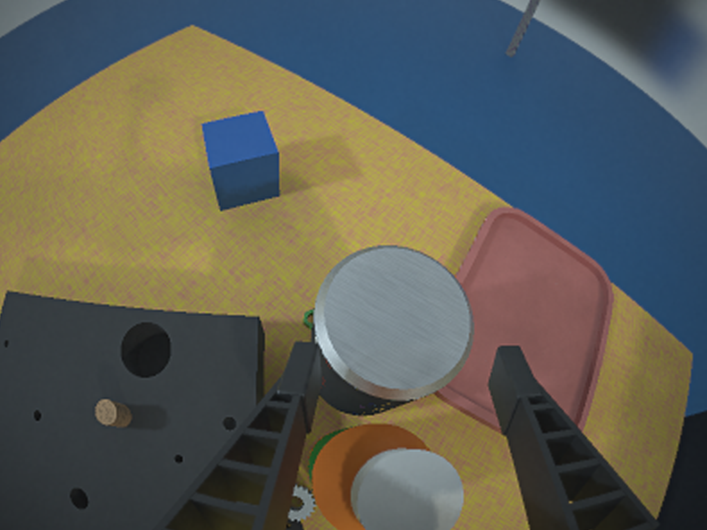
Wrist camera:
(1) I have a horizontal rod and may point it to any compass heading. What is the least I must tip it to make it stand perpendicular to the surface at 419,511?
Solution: 90 deg
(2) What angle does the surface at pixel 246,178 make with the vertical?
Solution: 0 deg
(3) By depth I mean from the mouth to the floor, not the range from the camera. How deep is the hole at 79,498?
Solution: 0.6 in
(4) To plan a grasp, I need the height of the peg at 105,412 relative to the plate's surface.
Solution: 0.8 in
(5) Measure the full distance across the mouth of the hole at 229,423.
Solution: 0.3 in
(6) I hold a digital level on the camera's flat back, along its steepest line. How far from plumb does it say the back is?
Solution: 61 deg
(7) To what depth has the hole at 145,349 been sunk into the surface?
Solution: 1.1 in
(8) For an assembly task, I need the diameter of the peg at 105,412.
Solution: 0.6 in
